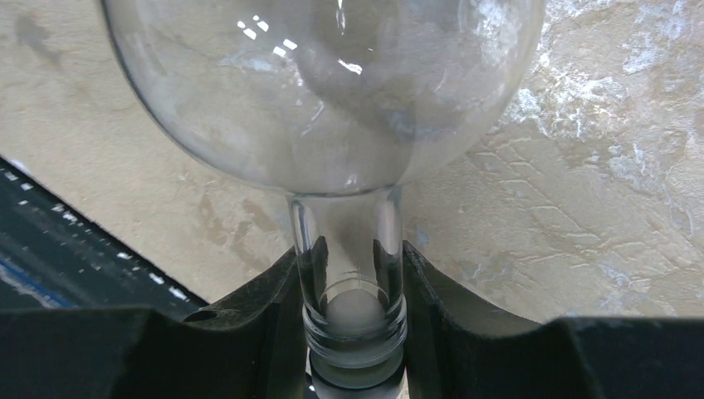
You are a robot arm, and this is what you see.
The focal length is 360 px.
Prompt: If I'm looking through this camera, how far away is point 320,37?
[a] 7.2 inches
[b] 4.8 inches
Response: b

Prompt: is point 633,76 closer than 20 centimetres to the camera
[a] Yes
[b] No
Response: a

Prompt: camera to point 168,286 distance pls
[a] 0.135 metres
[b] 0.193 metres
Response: b

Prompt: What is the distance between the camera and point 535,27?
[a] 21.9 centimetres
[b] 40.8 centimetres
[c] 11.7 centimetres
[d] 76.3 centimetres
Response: c

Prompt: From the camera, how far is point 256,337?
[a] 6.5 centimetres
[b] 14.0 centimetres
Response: a

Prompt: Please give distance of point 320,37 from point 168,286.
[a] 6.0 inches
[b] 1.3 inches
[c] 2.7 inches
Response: a

